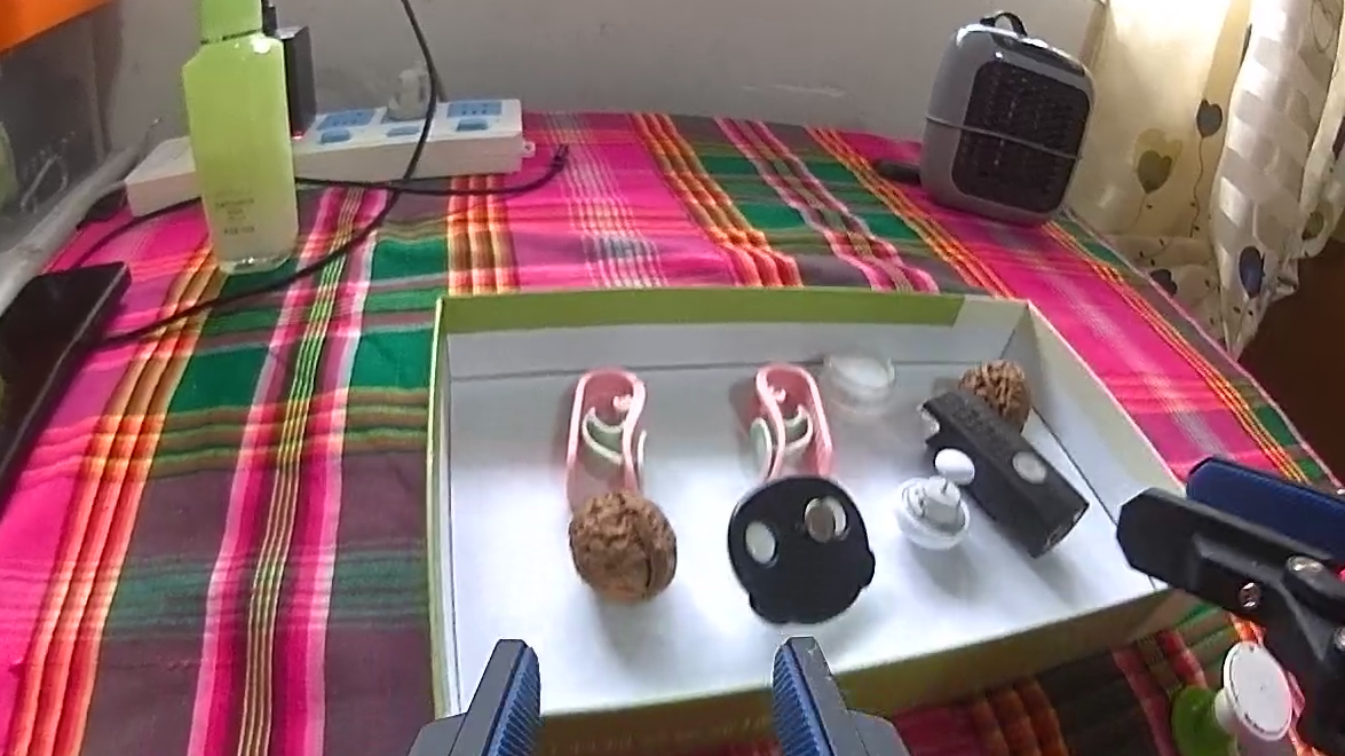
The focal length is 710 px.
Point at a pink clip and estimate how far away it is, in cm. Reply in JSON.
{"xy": [607, 436], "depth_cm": 21.2}
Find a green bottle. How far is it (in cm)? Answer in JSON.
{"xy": [231, 79], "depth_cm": 22.1}
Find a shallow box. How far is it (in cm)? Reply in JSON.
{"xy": [498, 560], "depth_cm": 19.1}
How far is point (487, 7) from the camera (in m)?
0.461
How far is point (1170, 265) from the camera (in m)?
0.607
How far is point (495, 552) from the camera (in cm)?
19.2
